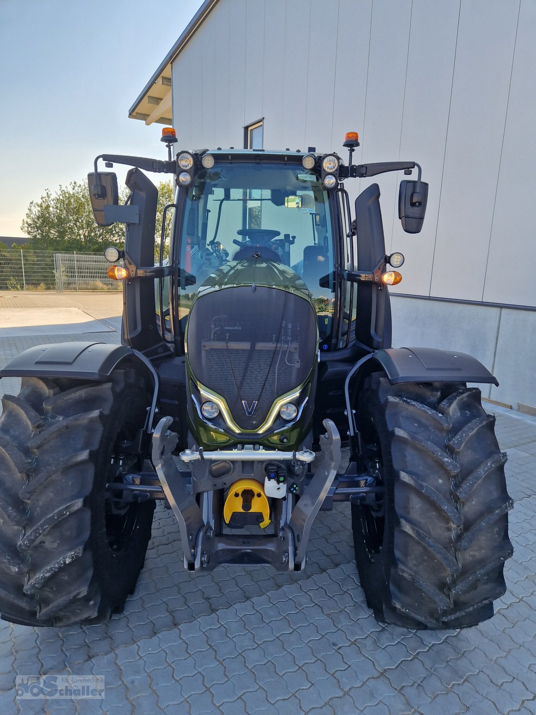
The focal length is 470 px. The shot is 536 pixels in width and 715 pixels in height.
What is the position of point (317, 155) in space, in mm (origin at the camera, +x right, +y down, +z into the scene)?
(310, -1258, 2926)

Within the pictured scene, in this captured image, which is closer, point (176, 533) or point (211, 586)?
point (211, 586)

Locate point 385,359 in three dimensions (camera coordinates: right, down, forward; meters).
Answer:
(0.58, 0.01, 2.33)

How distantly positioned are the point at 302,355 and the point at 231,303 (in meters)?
0.41

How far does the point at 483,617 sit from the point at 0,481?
2071mm

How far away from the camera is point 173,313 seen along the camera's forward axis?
3.05m

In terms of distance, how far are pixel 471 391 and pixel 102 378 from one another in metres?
1.68

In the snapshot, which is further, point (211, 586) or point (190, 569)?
point (211, 586)

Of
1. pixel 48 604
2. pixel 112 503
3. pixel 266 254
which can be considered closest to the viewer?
pixel 48 604

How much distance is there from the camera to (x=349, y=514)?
3.41m

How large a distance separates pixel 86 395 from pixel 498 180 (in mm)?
5313

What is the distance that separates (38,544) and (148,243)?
1.83 metres

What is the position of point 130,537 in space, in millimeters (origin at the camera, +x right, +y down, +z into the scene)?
(-723, 949, 2477)

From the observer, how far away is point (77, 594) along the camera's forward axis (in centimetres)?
187

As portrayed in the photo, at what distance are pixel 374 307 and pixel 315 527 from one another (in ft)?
5.04

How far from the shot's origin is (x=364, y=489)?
216cm

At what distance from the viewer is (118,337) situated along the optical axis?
10.1 m

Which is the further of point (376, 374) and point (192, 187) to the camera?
point (192, 187)

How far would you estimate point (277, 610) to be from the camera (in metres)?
2.42

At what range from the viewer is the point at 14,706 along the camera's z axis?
6.00 feet

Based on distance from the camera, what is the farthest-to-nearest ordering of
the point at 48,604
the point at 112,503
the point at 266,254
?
1. the point at 266,254
2. the point at 112,503
3. the point at 48,604

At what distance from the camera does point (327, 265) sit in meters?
3.06

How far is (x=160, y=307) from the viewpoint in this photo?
313 centimetres
